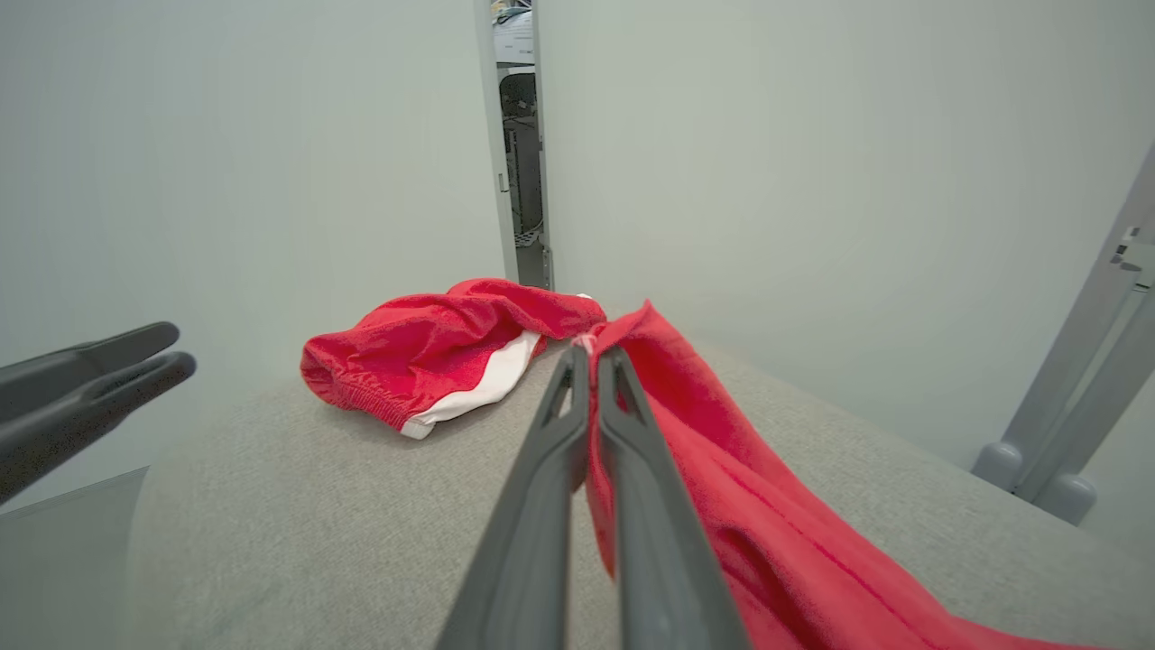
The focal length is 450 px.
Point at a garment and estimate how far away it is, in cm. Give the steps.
Pixel: (427, 362)
Opposite edges: (333, 404), (561, 294)
Size in the image = sqrt((561 - 333)^2 + (404 - 294)^2) = 253 px
True size: about 21.9 cm
Distance from the camera = focal length * true size / size in the image = 450 * 21.9 / 253 = 39.0 cm
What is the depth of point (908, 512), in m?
0.275
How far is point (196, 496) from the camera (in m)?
0.323
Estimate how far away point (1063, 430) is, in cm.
45.3
